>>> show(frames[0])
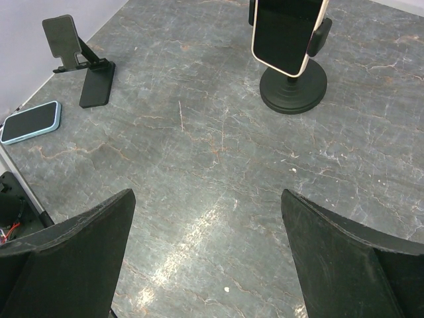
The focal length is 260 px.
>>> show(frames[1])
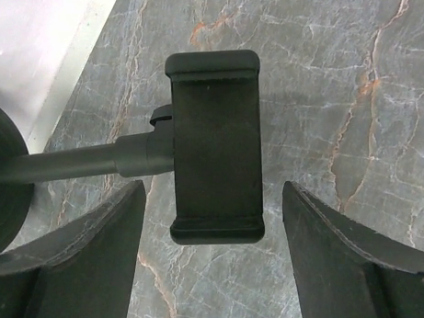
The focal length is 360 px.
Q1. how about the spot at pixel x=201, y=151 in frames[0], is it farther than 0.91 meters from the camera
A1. no

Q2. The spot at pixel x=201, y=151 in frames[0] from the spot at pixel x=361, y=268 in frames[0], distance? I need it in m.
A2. 0.395 meters

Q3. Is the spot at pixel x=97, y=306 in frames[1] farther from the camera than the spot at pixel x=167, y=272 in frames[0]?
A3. no

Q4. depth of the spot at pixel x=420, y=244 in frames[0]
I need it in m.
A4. 0.071 meters

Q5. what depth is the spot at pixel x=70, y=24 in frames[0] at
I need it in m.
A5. 0.477 meters

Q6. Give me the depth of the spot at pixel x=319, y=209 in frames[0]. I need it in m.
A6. 0.110 meters

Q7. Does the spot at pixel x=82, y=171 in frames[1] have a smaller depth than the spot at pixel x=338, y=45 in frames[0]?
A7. yes

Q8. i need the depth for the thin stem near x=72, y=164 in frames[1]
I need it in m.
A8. 0.193 meters

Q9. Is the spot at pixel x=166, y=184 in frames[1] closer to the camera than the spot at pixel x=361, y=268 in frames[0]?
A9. no

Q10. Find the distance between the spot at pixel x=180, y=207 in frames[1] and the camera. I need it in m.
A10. 0.147 meters

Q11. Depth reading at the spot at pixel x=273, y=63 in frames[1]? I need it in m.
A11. 0.193 meters

